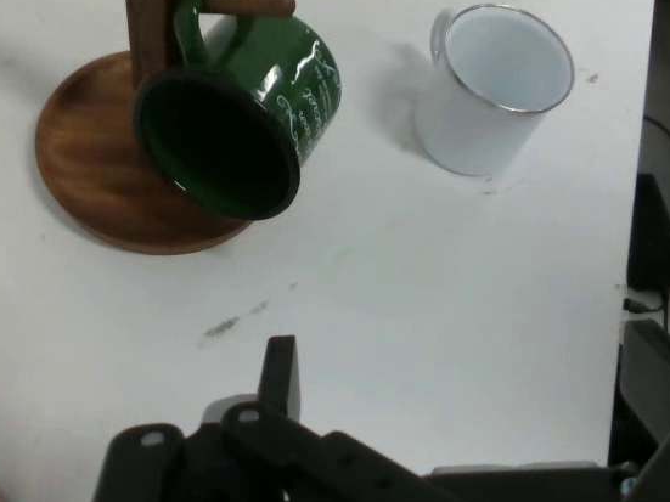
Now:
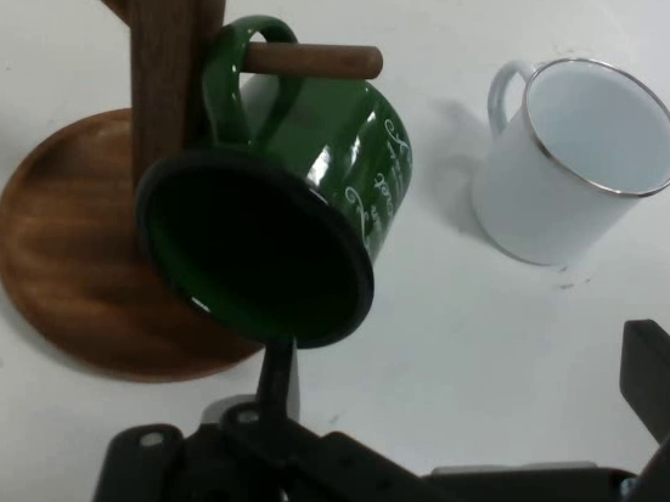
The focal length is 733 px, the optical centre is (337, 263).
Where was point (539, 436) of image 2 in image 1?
[455, 304]
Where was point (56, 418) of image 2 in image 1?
[85, 278]
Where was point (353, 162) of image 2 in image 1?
[287, 79]
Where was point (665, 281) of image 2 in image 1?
[575, 190]
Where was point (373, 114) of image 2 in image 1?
[305, 44]
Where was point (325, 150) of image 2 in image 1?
[266, 70]
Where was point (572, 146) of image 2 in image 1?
[494, 78]
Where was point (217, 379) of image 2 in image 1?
[204, 255]
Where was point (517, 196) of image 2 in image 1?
[443, 117]
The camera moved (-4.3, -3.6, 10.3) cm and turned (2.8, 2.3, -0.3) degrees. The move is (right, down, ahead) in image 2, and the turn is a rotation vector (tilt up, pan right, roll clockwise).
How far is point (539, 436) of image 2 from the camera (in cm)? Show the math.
Match in image 1: (455, 304)
Lens distortion: small
Without the rotation = (455, 304) rotated by (-2.8, -2.3, 0.3) degrees = (425, 340)
Disparity in x = 425 − 539 = -114 px
Pixels from centre = 425 − 337 = 88 px
Depth = (focal length × move right − pixels from centre × move ahead) / disparity = (733 × (-4.3) − 88 × 10.3) / (-114) = (-3151.9 − 906.4) / (-114) = -4058.3 / (-114) = 35.6 cm
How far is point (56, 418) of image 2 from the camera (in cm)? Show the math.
Match in image 1: (85, 278)
Lens distortion: small
Without the rotation = (85, 278) rotated by (-2.8, -2.3, 0.3) degrees = (51, 313)
Disparity in y = 313 − 418 = -105 px
Pixels from centre = 313 − 263 = 50 px
Depth = (focal length × move down − pixels from centre × move ahead) / disparity = (733 × (-3.6) − 50 × 10.3) / (-105) = (-2638.8 − 515) / (-105) = -3153.8 / (-105) = 30.0 cm
